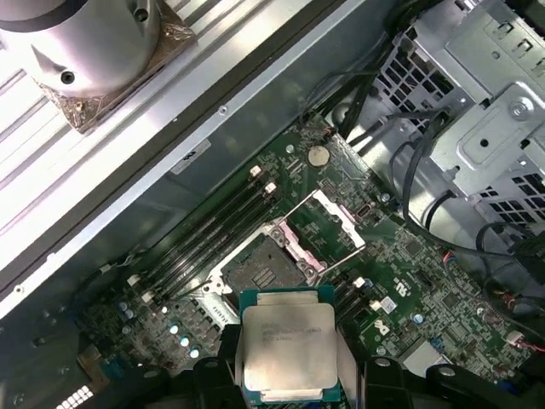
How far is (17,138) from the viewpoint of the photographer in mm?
355

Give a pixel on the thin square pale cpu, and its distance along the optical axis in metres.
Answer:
(289, 348), 0.153 metres

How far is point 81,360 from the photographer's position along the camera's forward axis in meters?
0.287

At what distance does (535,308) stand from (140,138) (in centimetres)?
41.2

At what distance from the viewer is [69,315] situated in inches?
10.56

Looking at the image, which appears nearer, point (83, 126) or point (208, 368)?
point (208, 368)

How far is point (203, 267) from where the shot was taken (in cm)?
31.4

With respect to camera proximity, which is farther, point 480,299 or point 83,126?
point 83,126

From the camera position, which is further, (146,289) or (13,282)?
(146,289)

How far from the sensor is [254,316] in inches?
6.14

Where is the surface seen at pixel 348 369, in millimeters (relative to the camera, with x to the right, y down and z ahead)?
(30, 62, 129)

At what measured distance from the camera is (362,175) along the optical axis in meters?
0.319

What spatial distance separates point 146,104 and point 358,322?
0.300 m

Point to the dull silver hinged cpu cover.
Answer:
(330, 222)

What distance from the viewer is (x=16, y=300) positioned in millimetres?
169

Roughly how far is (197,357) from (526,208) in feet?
1.032

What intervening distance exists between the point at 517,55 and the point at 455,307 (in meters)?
0.212

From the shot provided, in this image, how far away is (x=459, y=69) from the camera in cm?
24.3

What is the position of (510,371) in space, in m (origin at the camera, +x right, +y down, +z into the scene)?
(0.217, 0.147, 0.302)
